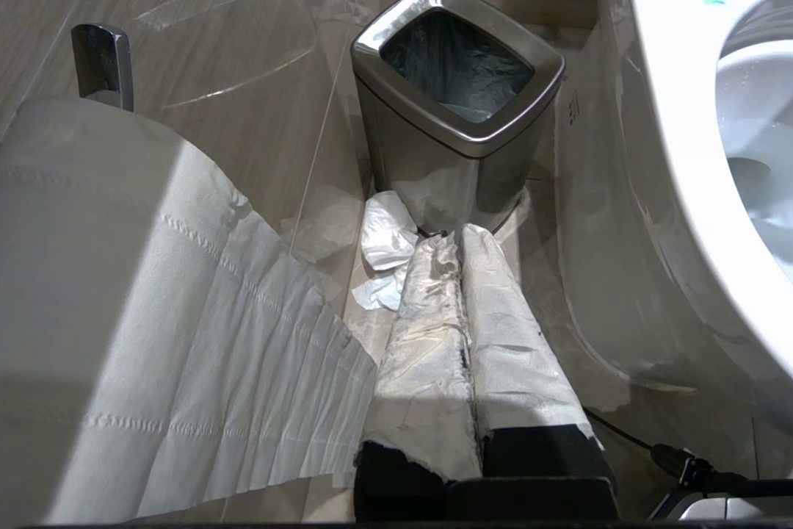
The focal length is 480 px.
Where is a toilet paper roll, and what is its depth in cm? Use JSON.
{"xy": [158, 369], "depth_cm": 11.6}
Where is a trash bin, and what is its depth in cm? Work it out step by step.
Position in the image: (458, 74)
Opposite edges: (363, 116), (550, 116)
Span in pixels = 550 - 363 = 187 px
Actual span ≈ 22.7 cm
Distance from the camera = focal length × actual span / span in pixels = 480 × 22.7 / 187 = 58.3 cm
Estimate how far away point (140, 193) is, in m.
0.109
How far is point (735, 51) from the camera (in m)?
0.450
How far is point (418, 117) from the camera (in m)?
0.527
